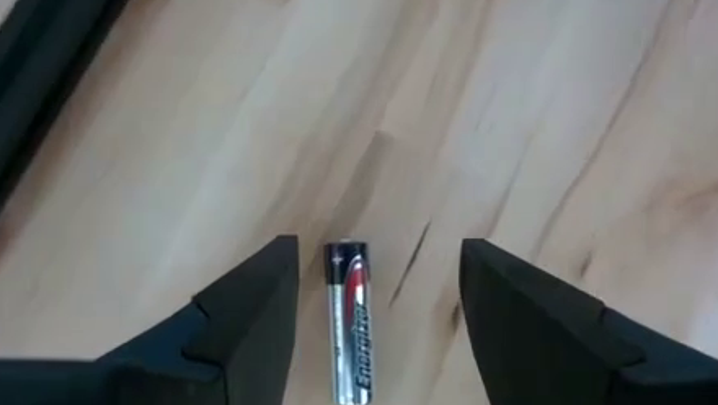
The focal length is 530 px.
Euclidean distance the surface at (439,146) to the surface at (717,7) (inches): 4.9
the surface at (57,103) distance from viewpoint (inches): 6.4
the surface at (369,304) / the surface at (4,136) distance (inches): 4.9
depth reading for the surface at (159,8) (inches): 6.7
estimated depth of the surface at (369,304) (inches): 6.9
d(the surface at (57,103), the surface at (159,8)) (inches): 1.8
